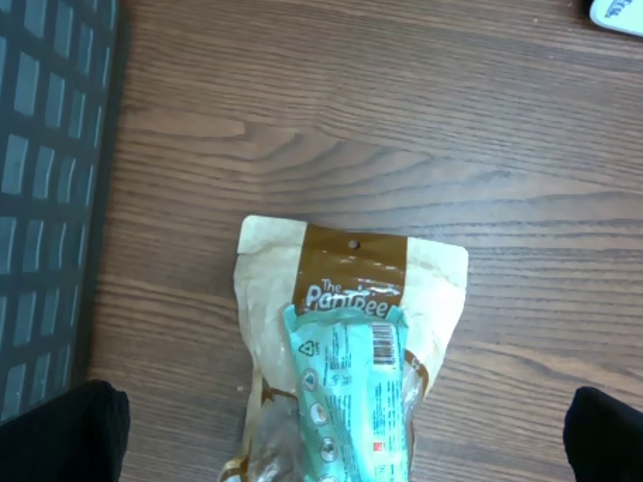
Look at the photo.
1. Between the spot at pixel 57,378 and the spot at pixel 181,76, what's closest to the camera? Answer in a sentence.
The spot at pixel 57,378 is nearer the lens.
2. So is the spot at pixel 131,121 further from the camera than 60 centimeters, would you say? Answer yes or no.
no
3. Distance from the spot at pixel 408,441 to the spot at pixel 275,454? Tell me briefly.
Approximately 8.6 centimeters.
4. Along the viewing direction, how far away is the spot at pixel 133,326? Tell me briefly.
Somewhere near 32.4 centimeters.
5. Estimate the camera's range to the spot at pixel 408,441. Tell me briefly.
Roughly 29.5 centimeters.
